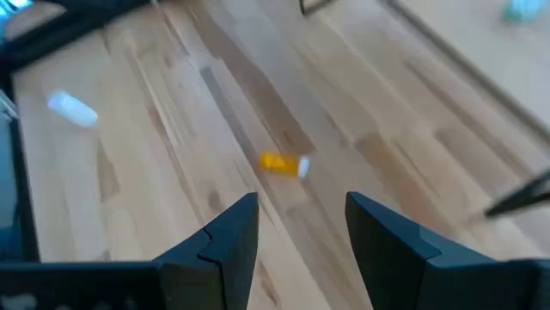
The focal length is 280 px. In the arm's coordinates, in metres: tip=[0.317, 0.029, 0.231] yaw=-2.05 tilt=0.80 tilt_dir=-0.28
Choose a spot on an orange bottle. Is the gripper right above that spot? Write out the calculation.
Orange bottle: at (284, 162)
Where the gripper would land: (329, 252)
Offset right in the picture ~ -0.051 m
Offset up in the picture ~ 0.113 m
Picture right, in the arm's axes = (cos(yaw), sin(yaw)) = (cos(-2.05), sin(-2.05)) = (-0.461, -0.887)
Picture up, in the arm's axes = (-sin(yaw), cos(yaw)) = (0.887, -0.461)
Move = offset right * picture right + offset up * picture up = -0.051 * (-0.461, -0.887) + 0.113 * (0.887, -0.461) = (0.124, -0.007) m
New position = tip + move = (0.317, 0.029) + (0.124, -0.007) = (0.441, 0.022) m
Distance to move = sqrt(0.124**2 + (-0.007)**2) = 0.124 m
Lined up (within 0.02 m)? 0.124 >= 0.02, so no
